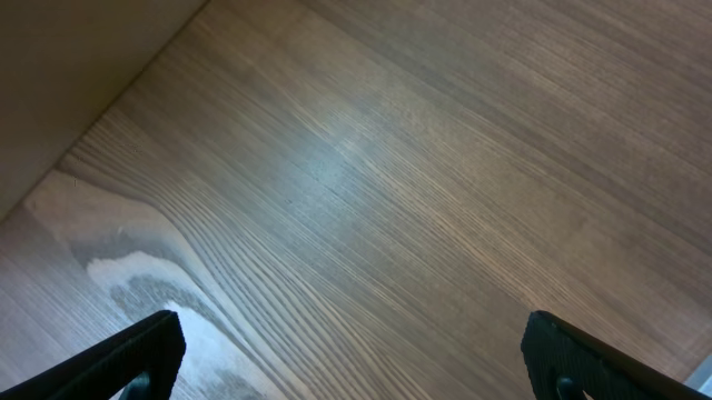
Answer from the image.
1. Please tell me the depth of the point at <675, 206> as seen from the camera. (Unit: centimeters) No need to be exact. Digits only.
33
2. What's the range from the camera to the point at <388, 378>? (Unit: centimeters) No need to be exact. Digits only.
33
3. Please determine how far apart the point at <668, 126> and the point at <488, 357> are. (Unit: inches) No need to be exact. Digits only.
11
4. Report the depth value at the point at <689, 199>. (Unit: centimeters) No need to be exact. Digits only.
33
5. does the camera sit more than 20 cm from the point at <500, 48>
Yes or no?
Yes.
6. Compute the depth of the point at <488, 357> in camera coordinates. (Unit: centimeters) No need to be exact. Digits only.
33
